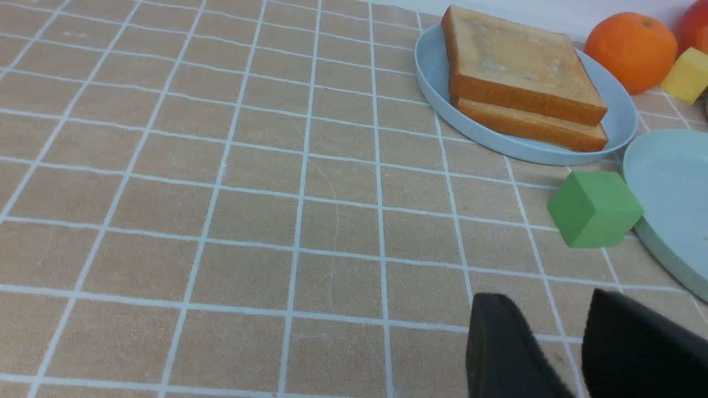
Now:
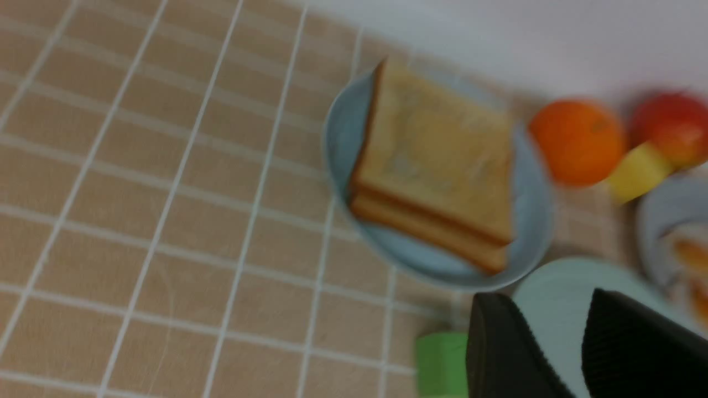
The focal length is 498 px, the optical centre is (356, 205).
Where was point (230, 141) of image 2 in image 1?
[341, 86]
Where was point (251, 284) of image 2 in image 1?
[391, 174]
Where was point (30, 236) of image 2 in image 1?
[210, 153]
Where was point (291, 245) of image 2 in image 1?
[414, 148]
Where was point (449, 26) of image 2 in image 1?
out of view
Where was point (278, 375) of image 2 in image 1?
[437, 234]
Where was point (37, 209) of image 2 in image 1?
[210, 135]
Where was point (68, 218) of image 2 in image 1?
[234, 140]
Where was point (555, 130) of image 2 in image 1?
[613, 39]
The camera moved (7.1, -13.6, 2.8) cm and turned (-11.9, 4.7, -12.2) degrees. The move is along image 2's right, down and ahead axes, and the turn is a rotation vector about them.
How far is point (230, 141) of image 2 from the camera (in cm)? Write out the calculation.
Match in image 1: (341, 86)
Lens distortion: small
Corrected for the turn = (341, 86) rotated by (11.9, -4.7, 12.2) degrees = (337, -36)
Parallax in y = -36 − 141 = -177 px
Pixels from centre = -36 − 205 = -241 px
Depth = (focal length × move down − pixels from centre × move ahead) / parallax = (498 × (-13.6) − (-241) × 2.8) / (-177) = (-6772.8 − (-674.8)) / (-177) = -6098 / (-177) = 34.5 cm
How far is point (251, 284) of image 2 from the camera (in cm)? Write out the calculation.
Match in image 1: (391, 174)
Lens distortion: small
Corrected for the turn = (391, 174) rotated by (11.9, -4.7, 12.2) degrees = (368, 72)
Parallax in y = 72 − 284 = -212 px
Pixels from centre = 72 − 205 = -133 px
Depth = (focal length × move down − pixels from centre × move ahead) / parallax = (498 × (-13.6) − (-133) × 2.8) / (-212) = (-6772.8 − (-372.4)) / (-212) = -6400.4 / (-212) = 30.2 cm
